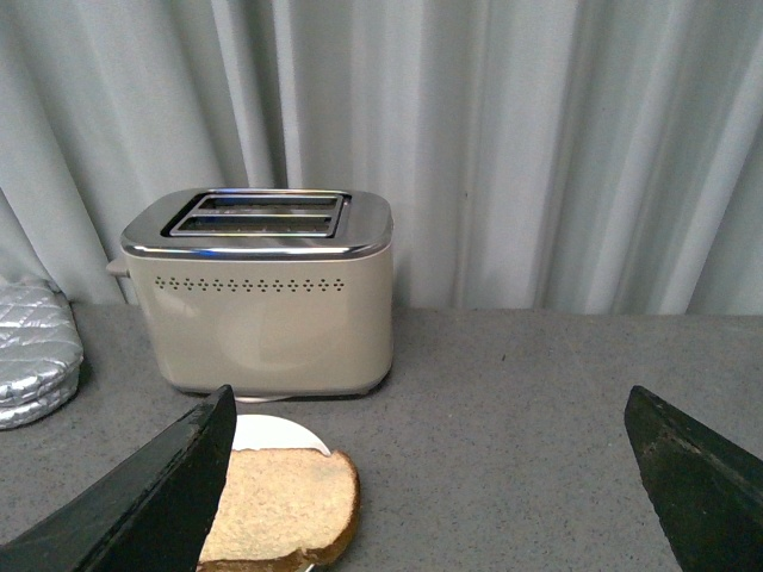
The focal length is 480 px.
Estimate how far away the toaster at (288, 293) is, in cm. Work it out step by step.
Actual size ≈ 23.7 cm
Opposite edges: (136, 292), (391, 294)
Size in the image = √((391 − 136)² + (294 − 292)²) = 255 px
Depth = focal length × actual size / size in the image = 480 × 23.7 / 255 = 44.6 cm
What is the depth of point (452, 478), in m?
0.416
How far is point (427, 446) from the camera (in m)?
0.448
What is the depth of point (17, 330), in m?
0.556
